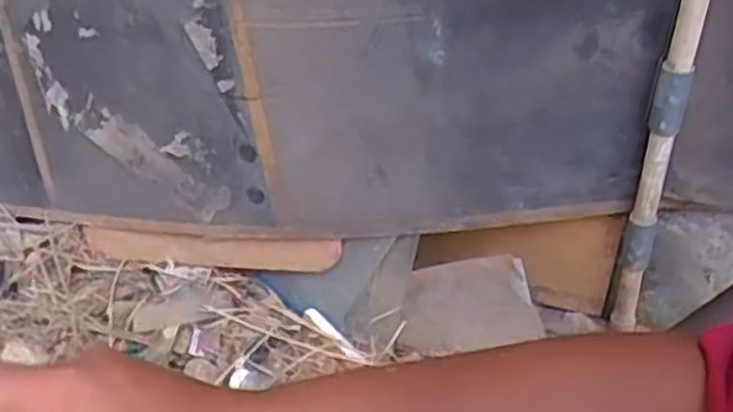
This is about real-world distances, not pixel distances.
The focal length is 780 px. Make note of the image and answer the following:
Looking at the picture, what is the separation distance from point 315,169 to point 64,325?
43.4cm

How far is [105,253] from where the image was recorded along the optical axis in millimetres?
1230

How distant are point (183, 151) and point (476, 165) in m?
0.399

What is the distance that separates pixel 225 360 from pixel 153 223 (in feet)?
0.798

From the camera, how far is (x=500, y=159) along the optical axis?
3.293ft

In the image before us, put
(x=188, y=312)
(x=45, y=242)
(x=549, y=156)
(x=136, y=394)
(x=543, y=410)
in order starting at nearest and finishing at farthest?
(x=136, y=394) → (x=543, y=410) → (x=549, y=156) → (x=188, y=312) → (x=45, y=242)

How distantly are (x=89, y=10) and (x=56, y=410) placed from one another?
2.833ft

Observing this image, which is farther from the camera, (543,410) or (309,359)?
(309,359)

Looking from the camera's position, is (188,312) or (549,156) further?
(188,312)

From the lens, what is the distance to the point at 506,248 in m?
1.122

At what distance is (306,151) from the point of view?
1002mm

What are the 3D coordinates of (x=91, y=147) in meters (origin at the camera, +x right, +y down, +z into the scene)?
(-0.406, -0.087, 1.152)

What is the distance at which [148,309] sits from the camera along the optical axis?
112.3cm

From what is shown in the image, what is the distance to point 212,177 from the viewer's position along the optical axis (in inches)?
42.52

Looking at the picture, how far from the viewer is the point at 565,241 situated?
1127mm

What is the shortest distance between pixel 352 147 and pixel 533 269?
1.169 ft

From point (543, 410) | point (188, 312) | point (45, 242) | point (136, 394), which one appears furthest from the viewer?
point (45, 242)

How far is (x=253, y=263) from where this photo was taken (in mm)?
1137

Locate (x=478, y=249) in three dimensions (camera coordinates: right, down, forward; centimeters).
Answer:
(15.4, 6.1, 107.8)

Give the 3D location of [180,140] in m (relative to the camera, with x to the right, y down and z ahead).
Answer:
(-0.252, -0.090, 1.058)

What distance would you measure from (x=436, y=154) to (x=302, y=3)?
25.0 cm

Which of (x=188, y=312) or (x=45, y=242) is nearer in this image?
(x=188, y=312)

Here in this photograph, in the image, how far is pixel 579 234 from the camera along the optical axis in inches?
43.86
